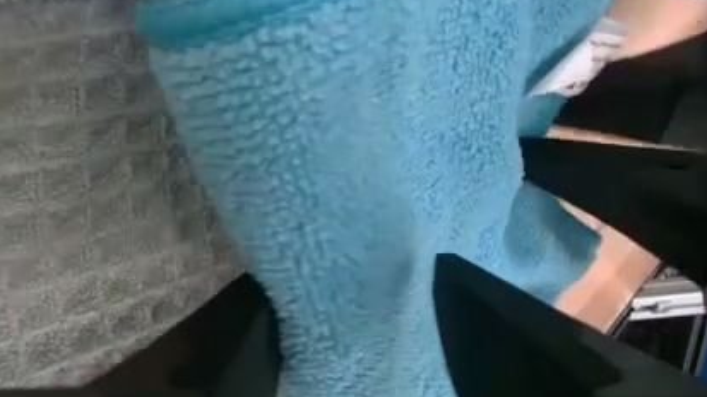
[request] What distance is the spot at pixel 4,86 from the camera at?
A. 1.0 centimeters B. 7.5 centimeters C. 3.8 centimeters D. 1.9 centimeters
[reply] B.
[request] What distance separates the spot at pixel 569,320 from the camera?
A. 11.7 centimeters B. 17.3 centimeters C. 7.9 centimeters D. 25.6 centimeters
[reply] C.
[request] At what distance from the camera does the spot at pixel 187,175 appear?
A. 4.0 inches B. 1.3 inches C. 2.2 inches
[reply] A.
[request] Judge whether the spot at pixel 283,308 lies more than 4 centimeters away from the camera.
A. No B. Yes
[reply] B.
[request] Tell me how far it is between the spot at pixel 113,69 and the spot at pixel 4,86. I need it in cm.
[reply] 1.7 centimeters
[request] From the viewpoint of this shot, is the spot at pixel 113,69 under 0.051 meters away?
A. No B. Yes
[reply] A.
